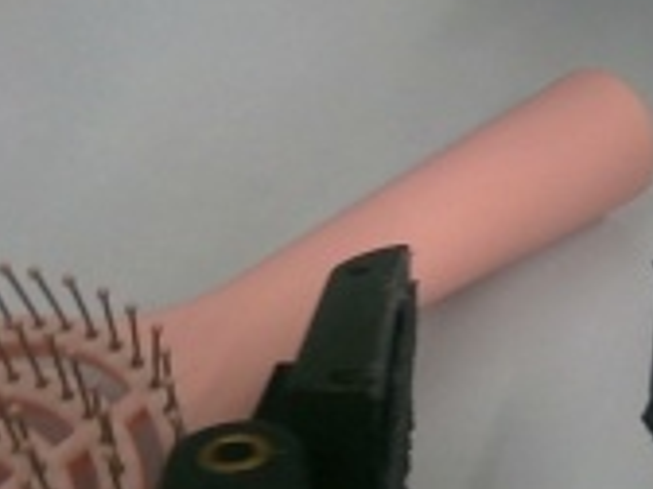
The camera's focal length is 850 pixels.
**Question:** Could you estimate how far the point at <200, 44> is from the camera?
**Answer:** 21.0 cm

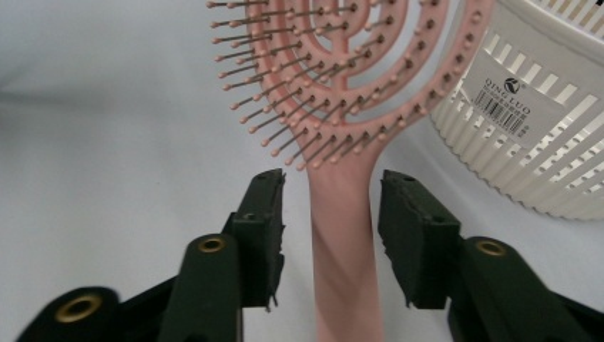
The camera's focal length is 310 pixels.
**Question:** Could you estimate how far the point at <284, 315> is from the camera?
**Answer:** 15.6 cm

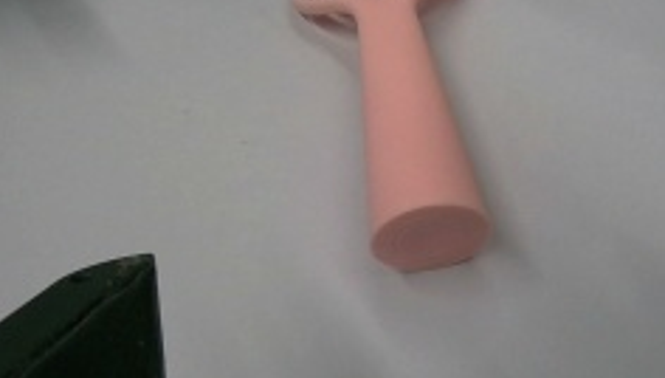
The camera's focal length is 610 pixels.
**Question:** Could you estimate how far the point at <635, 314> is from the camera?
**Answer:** 14.5 cm

